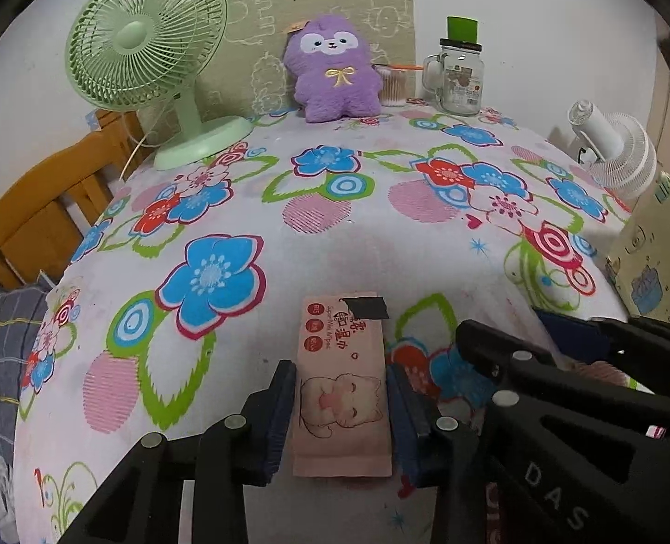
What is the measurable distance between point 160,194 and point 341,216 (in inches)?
9.24

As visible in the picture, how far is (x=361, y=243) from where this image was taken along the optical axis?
0.615 feet

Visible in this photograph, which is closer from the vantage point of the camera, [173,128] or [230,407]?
[230,407]

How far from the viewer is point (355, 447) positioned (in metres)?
0.10

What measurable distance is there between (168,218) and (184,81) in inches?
7.37

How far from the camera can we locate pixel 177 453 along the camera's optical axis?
61mm

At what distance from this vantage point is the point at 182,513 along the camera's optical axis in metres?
0.08

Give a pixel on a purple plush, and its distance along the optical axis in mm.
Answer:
(335, 68), 343 mm

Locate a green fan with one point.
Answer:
(149, 59)

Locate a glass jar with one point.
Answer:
(460, 78)

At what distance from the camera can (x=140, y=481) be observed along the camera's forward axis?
43 millimetres

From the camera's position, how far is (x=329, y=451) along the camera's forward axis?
95 millimetres

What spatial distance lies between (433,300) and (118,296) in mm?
227

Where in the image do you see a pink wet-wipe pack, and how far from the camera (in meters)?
[342,388], 0.111 meters

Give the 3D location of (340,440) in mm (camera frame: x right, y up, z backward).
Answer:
(2, -65, -97)

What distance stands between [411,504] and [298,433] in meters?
0.06

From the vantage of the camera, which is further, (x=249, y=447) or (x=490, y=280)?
(x=490, y=280)

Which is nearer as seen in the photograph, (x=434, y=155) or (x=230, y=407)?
(x=230, y=407)

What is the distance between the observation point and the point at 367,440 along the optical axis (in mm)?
96

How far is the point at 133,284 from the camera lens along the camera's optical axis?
0.608ft

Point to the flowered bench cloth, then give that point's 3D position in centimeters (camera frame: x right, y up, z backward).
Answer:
(381, 230), at (3.2, 2.9, -19.5)

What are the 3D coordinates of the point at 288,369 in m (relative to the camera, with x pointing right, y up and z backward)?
(-0.019, -0.039, -0.108)
